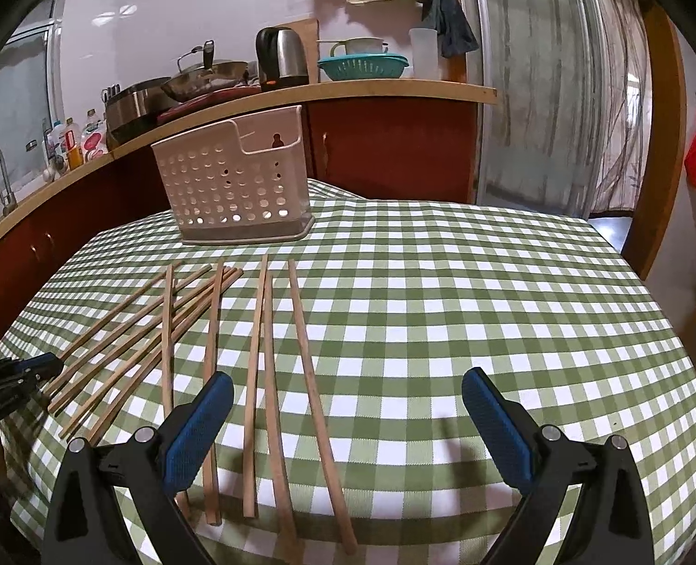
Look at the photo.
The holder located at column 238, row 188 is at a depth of 27.6 centimeters.
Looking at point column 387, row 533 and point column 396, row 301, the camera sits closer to point column 387, row 533.
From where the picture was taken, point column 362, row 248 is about 28.6 centimeters away.
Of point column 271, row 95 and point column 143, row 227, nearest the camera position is point column 143, row 227.
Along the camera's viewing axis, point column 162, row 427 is 6.7 centimeters out.
